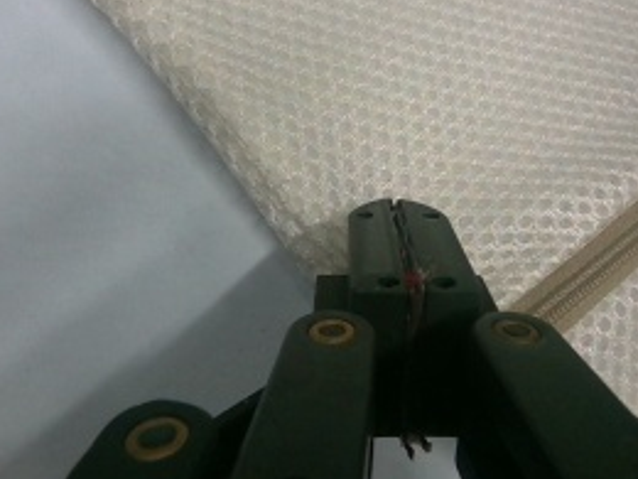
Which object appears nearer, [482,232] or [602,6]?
[482,232]

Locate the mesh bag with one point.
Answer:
(509,72)

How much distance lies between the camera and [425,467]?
0.102 metres

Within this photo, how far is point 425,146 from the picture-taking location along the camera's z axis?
115mm

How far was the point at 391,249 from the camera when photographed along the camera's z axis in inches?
3.22

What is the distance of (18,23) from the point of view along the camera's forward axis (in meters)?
0.107

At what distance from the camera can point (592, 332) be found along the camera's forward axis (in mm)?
106

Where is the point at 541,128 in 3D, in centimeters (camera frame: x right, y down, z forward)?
(5.2, -2.6, 12.0)

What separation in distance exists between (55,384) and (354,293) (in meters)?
0.058

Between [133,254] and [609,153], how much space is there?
10.7 cm

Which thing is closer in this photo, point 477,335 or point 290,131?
point 477,335

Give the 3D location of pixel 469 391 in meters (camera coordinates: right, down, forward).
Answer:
(0.020, 0.021, 0.071)

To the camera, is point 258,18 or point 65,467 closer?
point 65,467

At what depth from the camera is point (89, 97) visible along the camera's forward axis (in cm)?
10.6

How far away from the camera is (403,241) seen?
0.086m

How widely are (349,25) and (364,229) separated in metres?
0.055

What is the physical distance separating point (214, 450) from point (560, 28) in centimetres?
12.6

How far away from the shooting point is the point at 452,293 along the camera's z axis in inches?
2.86
